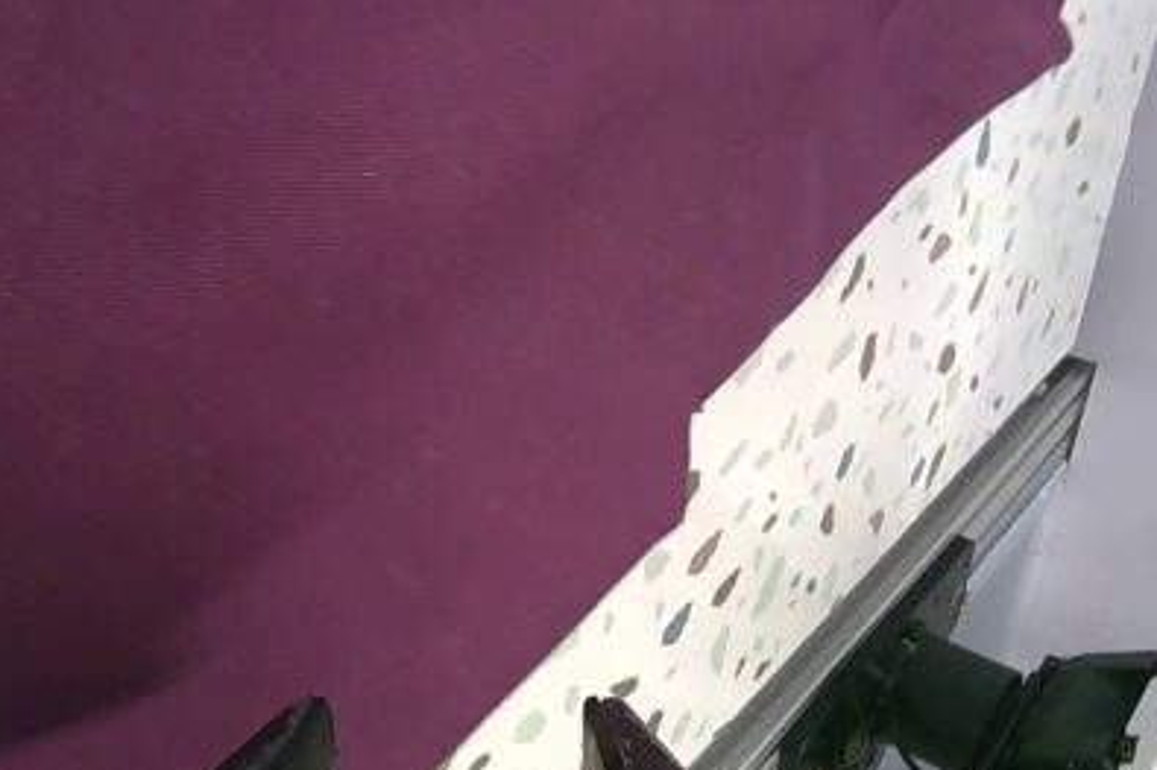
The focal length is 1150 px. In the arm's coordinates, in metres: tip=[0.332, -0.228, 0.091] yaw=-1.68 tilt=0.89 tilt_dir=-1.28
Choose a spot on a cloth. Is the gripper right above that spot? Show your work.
Cloth: at (174, 259)
Going straight down, the gripper lands at: (241, 575)
Offset right in the picture ≈ -0.002 m
Offset up in the picture ≈ 0.050 m
Picture right, in the arm's axes = (cos(yaw), sin(yaw)) = (cos(-1.68), sin(-1.68)) = (-0.109, -0.994)
Picture up, in the arm's axes = (-sin(yaw), cos(yaw)) = (0.994, -0.109)
Move = offset right × picture right + offset up × picture up = -0.002 × (-0.109, -0.994) + 0.050 × (0.994, -0.109) = (0.050, -0.003) m
Target = tip + move = (0.332, -0.228) + (0.050, -0.003) = (0.382, -0.231) m
Distance to move = √(0.050² + (-0.003)²) = 0.050 m
Lined up (within 0.02 m)? 0.050 ≥ 0.02, so no
